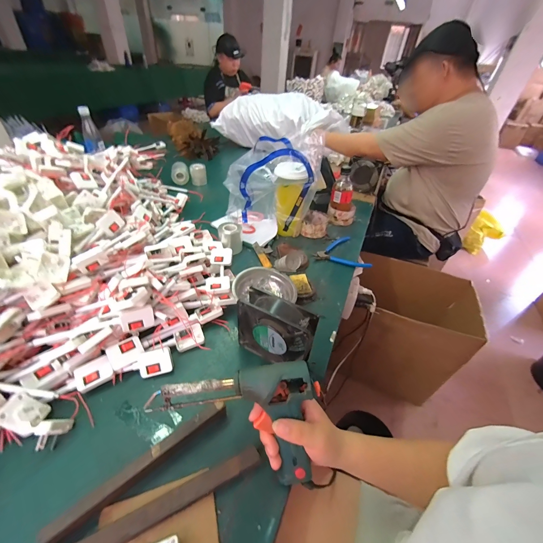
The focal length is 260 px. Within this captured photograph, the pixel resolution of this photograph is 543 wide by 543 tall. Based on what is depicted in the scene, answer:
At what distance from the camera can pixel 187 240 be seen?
586 mm

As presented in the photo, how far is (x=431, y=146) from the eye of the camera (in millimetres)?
954

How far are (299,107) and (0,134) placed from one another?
219.2 cm

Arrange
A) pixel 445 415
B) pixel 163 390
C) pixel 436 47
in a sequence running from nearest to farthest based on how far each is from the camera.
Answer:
pixel 163 390 → pixel 436 47 → pixel 445 415

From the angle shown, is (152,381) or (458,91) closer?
(152,381)

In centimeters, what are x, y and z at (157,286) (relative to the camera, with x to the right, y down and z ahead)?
(-18.7, 2.5, 42.2)

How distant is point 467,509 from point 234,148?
1549mm

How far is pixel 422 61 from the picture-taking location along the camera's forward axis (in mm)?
1029

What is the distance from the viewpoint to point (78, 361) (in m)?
0.381

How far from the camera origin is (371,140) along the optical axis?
3.429ft

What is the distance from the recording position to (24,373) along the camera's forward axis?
0.374 metres

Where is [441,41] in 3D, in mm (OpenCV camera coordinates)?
(627, -849, 952)

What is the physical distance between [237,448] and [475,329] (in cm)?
125.9

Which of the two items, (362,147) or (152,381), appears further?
(362,147)

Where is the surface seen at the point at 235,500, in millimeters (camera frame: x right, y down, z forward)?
(-42, 267, 300)

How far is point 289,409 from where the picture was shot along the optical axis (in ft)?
0.966

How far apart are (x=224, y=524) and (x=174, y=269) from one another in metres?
0.396

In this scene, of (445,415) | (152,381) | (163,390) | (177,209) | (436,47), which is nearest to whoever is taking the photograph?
(163,390)

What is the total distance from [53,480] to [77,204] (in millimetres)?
493

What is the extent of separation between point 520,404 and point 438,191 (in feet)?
3.894

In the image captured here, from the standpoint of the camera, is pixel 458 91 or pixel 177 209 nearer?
pixel 177 209

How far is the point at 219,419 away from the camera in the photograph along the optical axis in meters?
0.370

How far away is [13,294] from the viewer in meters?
0.402
